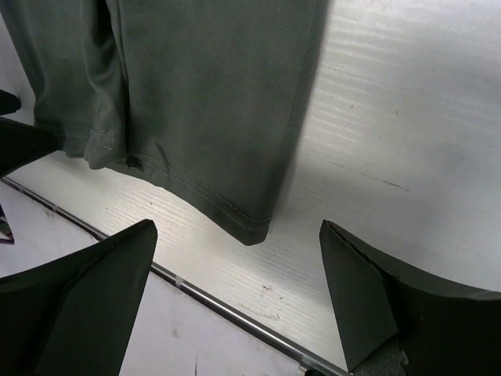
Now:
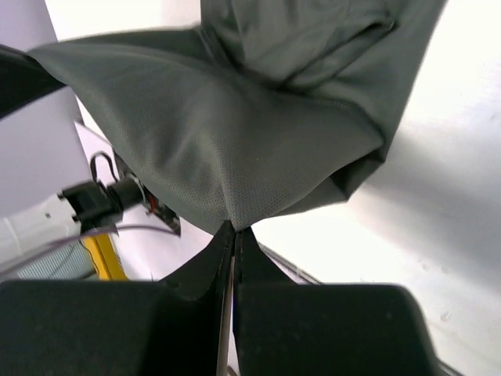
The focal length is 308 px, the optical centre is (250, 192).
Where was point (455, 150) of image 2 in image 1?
[423, 56]
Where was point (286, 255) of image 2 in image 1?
[159, 259]
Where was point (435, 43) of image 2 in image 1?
out of view
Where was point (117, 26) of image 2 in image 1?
out of view
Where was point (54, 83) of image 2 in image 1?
moved
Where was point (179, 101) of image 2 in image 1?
out of view
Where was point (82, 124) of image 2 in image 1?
out of view
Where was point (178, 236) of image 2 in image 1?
[13, 243]
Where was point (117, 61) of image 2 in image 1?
out of view
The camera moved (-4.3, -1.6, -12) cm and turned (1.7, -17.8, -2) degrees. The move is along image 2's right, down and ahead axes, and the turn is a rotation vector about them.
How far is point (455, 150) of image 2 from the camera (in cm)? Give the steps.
Same point in image 1: (423, 56)
Lens distortion: small
Corrected for the turn = (423, 56) rotated by (-1.7, 17.8, 2) degrees = (584, 40)
Shift in x = 584 - 455 = 129 px
Pixels from centre = 584 - 250 = 334 px
Depth = (focal length * move right - pixels from centre * move ahead) / shift = (308 * (-4.3) - 334 * (-12)) / 129 = (-1324.4 - (-4008)) / 129 = 2683.6 / 129 = 20.8 cm
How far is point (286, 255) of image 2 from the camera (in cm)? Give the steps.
Same point in image 1: (159, 259)
Lens distortion: small
Corrected for the turn = (159, 259) rotated by (-1.7, 17.8, 2) degrees = (255, 264)
Shift in x = 255 - 286 = -31 px
Pixels from centre = 255 - 250 = 5 px
Depth = (focal length * move right - pixels from centre * move ahead) / shift = (308 * (-4.3) - 5 * (-12)) / (-31) = (-1324.4 - (-60)) / (-31) = -1264.4 / (-31) = 40.8 cm
